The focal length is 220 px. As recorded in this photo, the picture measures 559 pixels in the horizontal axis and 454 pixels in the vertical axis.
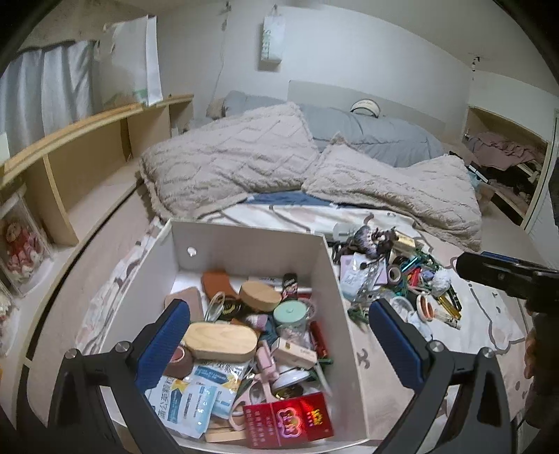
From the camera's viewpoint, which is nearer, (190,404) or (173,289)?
(190,404)

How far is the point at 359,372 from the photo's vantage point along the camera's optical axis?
0.167 meters

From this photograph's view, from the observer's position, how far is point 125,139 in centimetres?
76.4

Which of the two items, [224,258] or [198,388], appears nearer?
[198,388]

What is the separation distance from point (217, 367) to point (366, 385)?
21.0 cm

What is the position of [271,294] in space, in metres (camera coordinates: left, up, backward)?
(0.009, -0.086, -0.326)

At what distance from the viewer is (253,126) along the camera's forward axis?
0.683 m

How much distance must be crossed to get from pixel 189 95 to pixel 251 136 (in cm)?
62.8

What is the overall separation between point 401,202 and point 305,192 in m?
0.299

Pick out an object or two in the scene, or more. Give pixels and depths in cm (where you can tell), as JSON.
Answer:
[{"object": "wooden oval case", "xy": [219, 341], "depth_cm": 22.7}, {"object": "clear case", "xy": [21, 248]}, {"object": "grey duvet", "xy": [377, 136], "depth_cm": 82.2}, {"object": "red packet", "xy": [287, 422], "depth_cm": 15.6}, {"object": "white open box", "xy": [244, 244], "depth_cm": 35.1}]

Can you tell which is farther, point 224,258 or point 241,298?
point 224,258

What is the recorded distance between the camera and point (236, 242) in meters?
0.349

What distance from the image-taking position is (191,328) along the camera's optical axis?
0.234 meters

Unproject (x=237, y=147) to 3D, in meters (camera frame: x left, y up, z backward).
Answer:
(0.129, 0.288, -0.630)

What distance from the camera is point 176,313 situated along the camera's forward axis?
0.302 feet

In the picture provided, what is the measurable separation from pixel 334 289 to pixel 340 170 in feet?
1.678

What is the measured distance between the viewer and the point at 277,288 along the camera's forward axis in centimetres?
36.7

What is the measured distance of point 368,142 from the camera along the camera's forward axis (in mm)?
831
